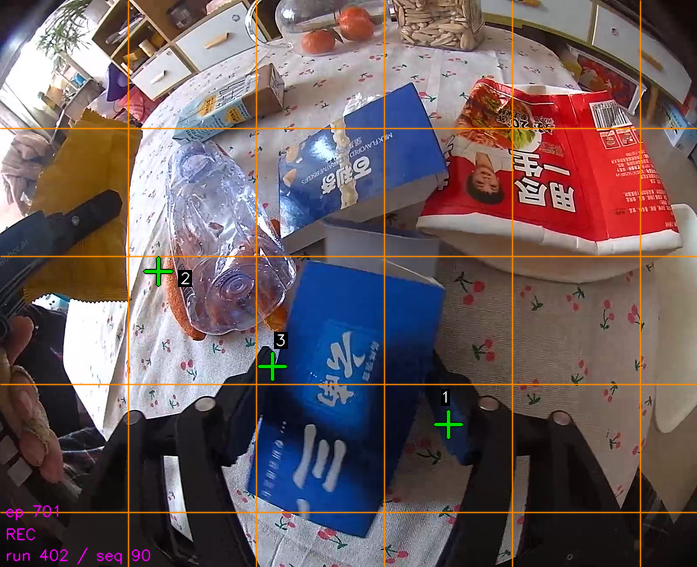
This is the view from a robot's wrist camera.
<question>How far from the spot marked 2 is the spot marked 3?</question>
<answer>17.5 cm.</answer>
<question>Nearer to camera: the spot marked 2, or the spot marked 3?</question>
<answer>The spot marked 3.</answer>
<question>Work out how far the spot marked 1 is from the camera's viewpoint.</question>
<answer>7.7 cm.</answer>
